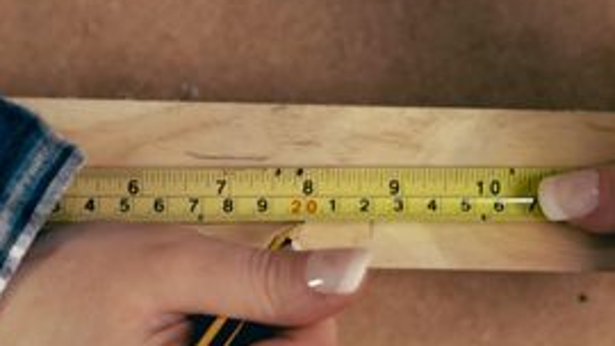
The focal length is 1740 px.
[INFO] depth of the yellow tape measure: 51 centimetres
